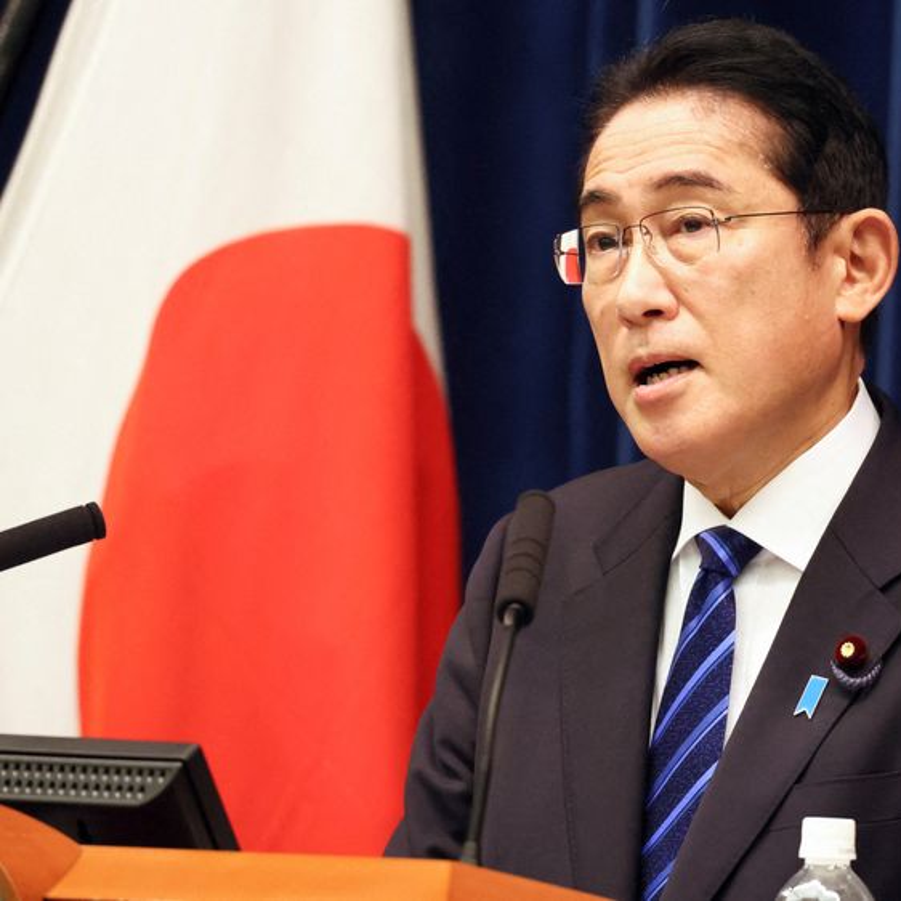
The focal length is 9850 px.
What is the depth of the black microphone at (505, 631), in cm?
460.0
